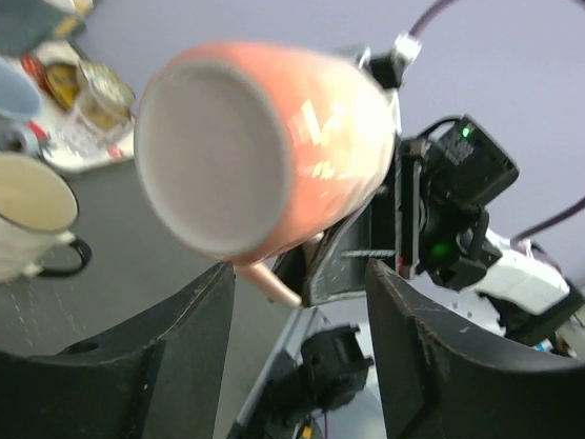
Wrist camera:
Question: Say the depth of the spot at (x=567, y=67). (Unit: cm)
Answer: The camera is 66.2 cm from the spot at (x=567, y=67).

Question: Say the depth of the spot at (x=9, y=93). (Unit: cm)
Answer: The camera is 41.7 cm from the spot at (x=9, y=93).

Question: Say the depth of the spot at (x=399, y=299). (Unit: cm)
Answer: The camera is 10.4 cm from the spot at (x=399, y=299).

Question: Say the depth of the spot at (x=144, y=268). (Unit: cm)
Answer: The camera is 54.2 cm from the spot at (x=144, y=268).

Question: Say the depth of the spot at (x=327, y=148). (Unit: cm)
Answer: The camera is 13.8 cm from the spot at (x=327, y=148).

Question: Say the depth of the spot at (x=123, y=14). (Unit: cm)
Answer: The camera is 79.7 cm from the spot at (x=123, y=14).

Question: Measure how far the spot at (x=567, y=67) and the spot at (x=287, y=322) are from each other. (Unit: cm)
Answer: About 63.8 cm apart.

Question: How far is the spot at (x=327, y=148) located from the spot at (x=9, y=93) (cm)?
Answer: Looks like 42.3 cm.

